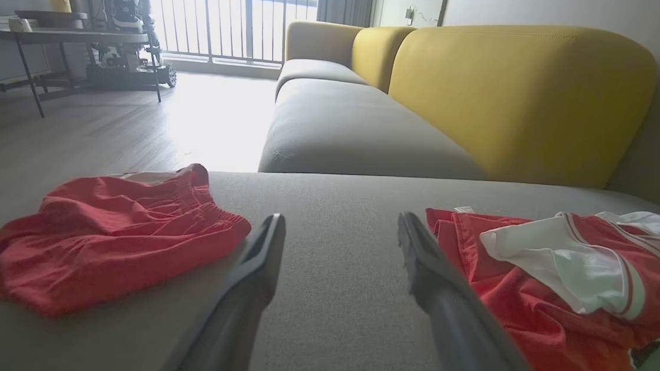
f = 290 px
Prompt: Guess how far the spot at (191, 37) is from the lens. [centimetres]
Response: 323 cm

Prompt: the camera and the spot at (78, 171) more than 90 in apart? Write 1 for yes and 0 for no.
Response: 0

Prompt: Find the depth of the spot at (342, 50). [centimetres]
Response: 251 cm

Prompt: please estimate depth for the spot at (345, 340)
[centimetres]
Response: 22 cm

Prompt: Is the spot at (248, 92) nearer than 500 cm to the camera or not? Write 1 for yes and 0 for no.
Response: 1

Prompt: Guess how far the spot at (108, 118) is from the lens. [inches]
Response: 69 in

